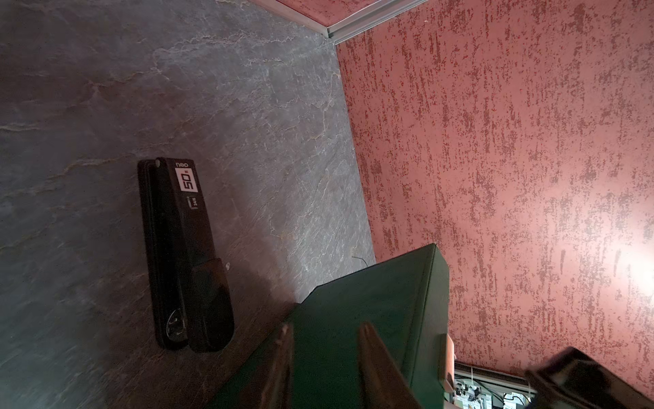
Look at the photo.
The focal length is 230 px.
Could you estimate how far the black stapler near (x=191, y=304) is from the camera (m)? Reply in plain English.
The z-distance from the camera to the black stapler near (x=191, y=304) is 0.170 m.
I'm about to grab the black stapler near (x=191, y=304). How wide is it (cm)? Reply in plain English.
The real width of the black stapler near (x=191, y=304) is roughly 5.6 cm.
